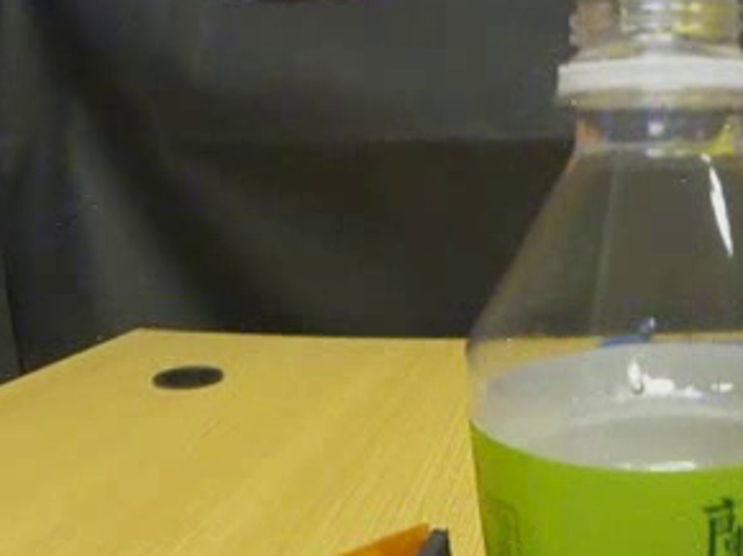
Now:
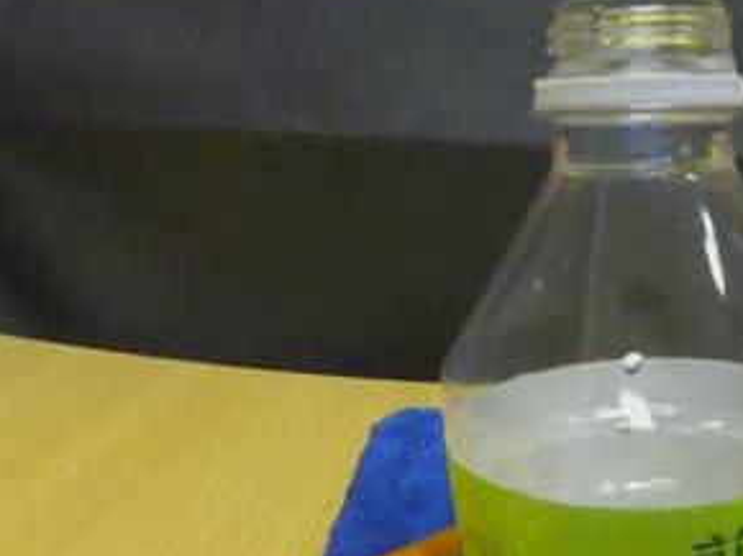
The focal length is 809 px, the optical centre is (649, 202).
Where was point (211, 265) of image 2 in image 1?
[417, 251]
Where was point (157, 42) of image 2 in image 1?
[358, 72]
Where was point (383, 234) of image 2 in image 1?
hidden
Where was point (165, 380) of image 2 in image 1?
[383, 348]
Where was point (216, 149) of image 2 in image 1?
[421, 156]
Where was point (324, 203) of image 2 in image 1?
[517, 193]
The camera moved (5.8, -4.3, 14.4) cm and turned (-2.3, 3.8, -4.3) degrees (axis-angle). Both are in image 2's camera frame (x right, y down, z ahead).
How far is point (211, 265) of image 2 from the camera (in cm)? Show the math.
Match in image 1: (417, 251)
Lens distortion: too large to triangulate
Estimated depth ≈ 48.2 cm
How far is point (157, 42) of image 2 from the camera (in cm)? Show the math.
Match in image 1: (358, 72)
Lens distortion: too large to triangulate
Estimated depth ≈ 45.9 cm
